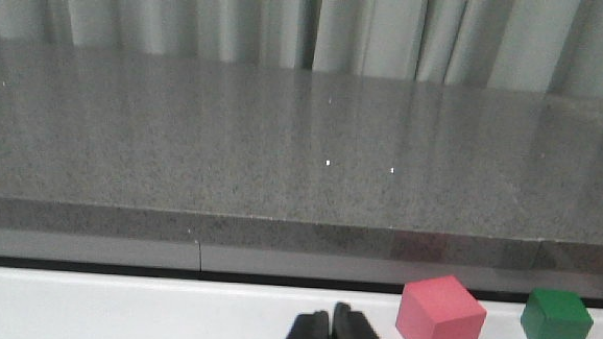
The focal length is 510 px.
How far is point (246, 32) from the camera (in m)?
1.088
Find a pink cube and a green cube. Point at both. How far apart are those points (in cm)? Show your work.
Pink cube: at (440, 318), depth ≈ 49.2 cm
Green cube: at (556, 322), depth ≈ 52.9 cm
Gap across the image ≈ 12.7 cm
Depth gap = 52.9 − 49.2 = 3.7 cm
Distance = √(gap across the image² + depth gap²) = √(12.7² + 3.7²) = 13.2 cm
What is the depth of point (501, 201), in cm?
63.3
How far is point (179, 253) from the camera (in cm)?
58.0
